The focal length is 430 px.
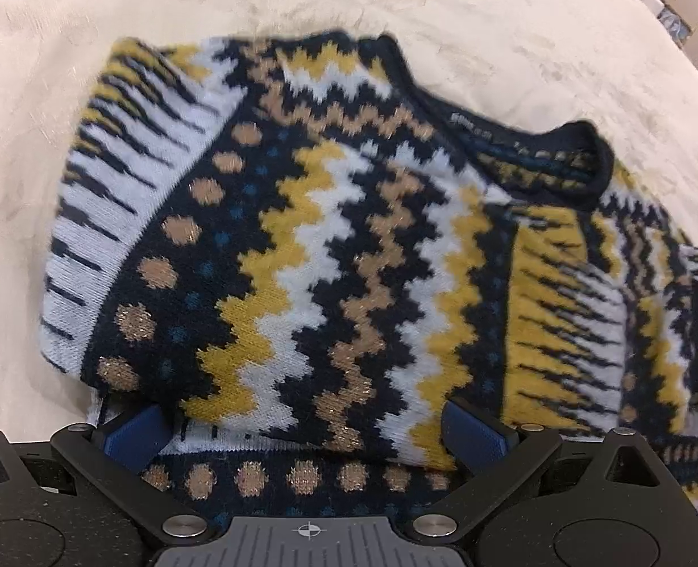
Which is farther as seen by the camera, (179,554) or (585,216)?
(585,216)

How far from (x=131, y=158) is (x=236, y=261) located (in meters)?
0.057

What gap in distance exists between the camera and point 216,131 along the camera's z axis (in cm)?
15.8

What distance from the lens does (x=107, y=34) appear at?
0.539ft

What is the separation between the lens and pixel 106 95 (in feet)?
0.445

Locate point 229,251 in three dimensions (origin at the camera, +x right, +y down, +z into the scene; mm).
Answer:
(-40, -11, 139)

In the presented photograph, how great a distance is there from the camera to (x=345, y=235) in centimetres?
15.7

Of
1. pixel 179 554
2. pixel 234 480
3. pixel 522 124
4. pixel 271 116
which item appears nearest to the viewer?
pixel 179 554

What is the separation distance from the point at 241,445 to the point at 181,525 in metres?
0.068

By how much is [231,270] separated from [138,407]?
2.10 inches

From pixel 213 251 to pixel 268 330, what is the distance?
0.033 m

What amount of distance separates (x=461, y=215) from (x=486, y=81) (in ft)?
0.444

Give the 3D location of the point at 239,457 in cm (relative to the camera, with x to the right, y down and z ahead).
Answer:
(-3.4, 5.4, 12.2)

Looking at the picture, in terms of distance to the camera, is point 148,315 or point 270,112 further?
point 270,112

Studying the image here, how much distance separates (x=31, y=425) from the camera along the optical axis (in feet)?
0.339

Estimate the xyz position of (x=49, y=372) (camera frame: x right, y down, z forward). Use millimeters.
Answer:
(-98, 28, 112)

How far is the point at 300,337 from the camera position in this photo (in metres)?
0.136

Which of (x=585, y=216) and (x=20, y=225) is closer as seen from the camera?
(x=20, y=225)

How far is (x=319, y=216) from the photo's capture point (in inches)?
6.16

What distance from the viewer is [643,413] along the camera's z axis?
0.598 feet

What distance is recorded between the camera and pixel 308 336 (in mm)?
137

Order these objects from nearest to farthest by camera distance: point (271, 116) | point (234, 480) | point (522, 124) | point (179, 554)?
point (179, 554), point (234, 480), point (271, 116), point (522, 124)

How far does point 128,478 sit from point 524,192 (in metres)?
0.219
